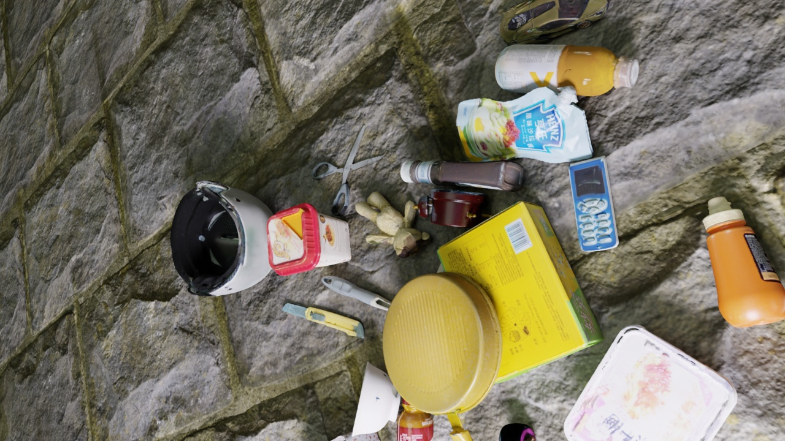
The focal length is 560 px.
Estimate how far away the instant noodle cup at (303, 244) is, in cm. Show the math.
Opposite edges: (267, 239), (350, 239)
Real size ≈ 14.9 cm
Apparent size = 350 − 267 = 83 px
Distance from the camera = focal length × real size / apparent size = 560 × 14.9 / 83 = 100.5 cm
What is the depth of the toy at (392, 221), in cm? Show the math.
Opposite edges: (376, 191), (405, 257)
Real size ≈ 12.1 cm
Apparent size = √((405 − 376)² + (257 − 191)²) = 72 px
Distance from the camera = focal length × real size / apparent size = 560 × 12.1 / 72 = 94.1 cm
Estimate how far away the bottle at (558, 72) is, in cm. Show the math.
Opposite edges: (495, 65), (639, 73)
Real size ≈ 19.9 cm
Apparent size = √((639 − 495)² + (73 − 65)²) = 144 px
Distance from the camera = focal length × real size / apparent size = 560 × 19.9 / 144 = 77.4 cm
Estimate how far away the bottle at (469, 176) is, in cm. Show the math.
Opposite edges: (400, 174), (524, 176)
Real size ≈ 18.9 cm
Apparent size = √((524 − 400)² + (176 − 174)²) = 124 px
Distance from the camera = focal length × real size / apparent size = 560 × 18.9 / 124 = 85.4 cm
